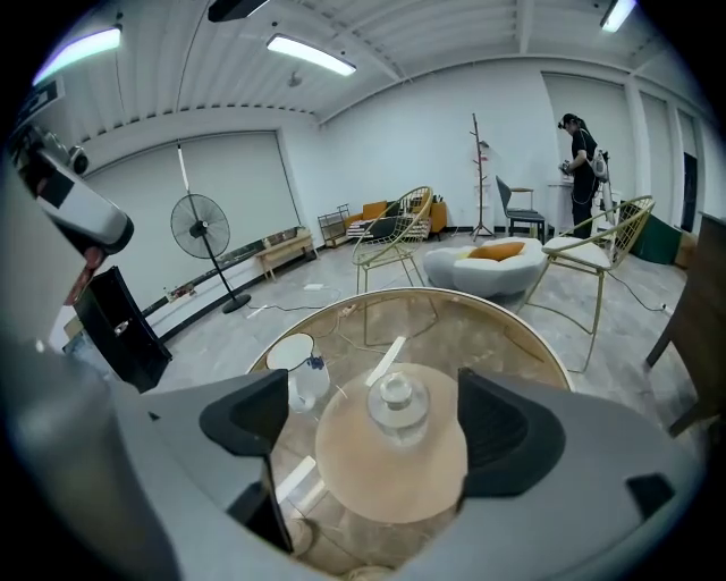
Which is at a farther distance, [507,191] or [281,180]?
[281,180]

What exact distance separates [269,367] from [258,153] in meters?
3.69

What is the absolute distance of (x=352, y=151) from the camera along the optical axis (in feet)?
9.38

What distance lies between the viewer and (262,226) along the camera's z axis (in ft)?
8.62

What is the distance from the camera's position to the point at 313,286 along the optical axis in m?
1.86

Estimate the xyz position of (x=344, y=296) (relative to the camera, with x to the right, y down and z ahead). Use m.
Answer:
(-0.201, 0.066, 1.503)

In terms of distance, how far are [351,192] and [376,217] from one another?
0.85 metres

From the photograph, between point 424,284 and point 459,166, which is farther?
point 459,166

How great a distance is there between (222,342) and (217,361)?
26.9cm

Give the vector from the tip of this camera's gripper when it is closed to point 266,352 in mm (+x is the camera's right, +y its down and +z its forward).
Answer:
(-240, 101, 266)

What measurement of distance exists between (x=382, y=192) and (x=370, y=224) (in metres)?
0.77

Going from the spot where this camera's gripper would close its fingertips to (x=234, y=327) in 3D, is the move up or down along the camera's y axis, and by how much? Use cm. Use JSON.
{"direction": "down", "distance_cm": 32.7}

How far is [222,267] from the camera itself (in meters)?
2.16

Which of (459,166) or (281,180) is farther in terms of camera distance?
(281,180)

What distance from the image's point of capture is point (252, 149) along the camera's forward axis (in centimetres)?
216.5

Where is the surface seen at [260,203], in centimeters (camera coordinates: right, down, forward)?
(-184.6, -148.0, 252.4)

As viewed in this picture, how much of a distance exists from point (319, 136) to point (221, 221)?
111.29 inches

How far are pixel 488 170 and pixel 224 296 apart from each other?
4197 mm

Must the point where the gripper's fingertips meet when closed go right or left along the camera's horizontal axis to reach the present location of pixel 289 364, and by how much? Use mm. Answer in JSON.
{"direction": "left", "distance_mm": 93}

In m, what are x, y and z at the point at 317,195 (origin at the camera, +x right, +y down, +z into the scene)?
(-1.005, -1.878, 3.141)

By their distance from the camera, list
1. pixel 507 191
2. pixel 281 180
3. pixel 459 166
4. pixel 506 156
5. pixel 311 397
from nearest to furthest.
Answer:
pixel 311 397 < pixel 507 191 < pixel 506 156 < pixel 459 166 < pixel 281 180

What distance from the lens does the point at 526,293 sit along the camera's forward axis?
0.92 m

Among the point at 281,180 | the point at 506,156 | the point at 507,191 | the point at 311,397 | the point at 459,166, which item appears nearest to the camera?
the point at 311,397

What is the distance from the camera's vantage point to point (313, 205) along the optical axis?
3134 mm

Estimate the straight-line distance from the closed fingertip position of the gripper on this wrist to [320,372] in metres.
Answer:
0.15

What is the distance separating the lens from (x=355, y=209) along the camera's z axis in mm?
3493

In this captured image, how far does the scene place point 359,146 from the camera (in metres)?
2.75
